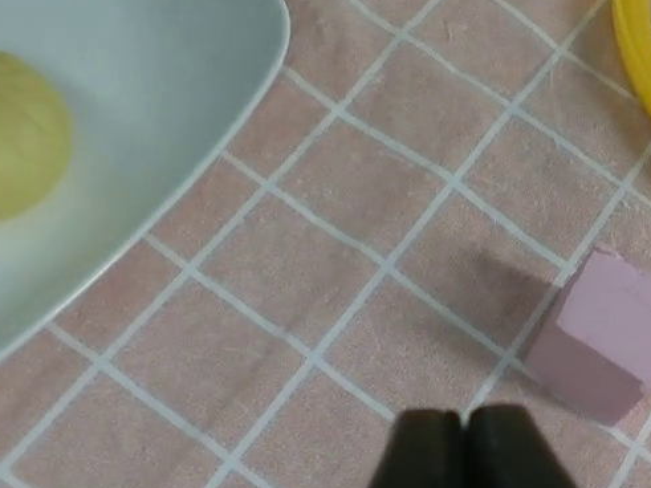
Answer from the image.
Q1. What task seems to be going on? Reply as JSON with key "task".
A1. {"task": "possibly picking up or moving objects on a table"}

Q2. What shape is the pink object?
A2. Block-shaped, like a cube.

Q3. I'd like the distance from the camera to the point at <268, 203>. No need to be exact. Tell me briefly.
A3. Looks like 40 centimeters.

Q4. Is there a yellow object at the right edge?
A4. Yes, near the top right.

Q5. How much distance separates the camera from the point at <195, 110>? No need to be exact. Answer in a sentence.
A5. The camera is 40 centimeters from the point at <195, 110>.

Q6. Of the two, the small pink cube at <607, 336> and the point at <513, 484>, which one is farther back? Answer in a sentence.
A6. My answer is the small pink cube at <607, 336>.

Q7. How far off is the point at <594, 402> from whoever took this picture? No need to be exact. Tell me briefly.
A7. 37 centimeters from the camera.

